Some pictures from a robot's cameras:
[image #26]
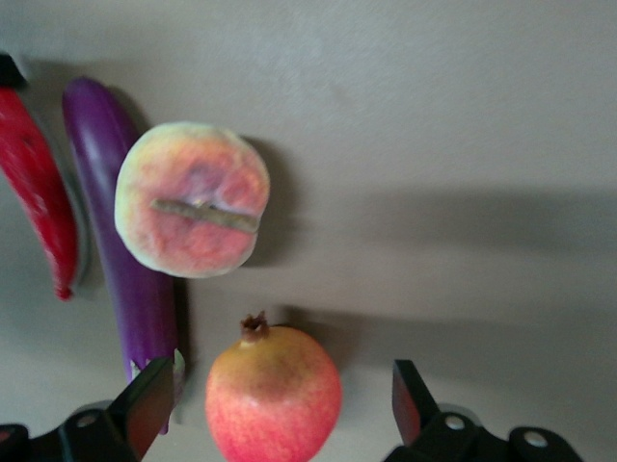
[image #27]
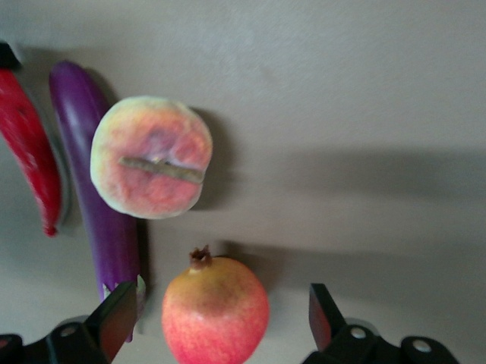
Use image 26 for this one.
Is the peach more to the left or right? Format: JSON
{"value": "left"}
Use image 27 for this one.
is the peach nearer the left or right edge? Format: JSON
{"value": "left"}
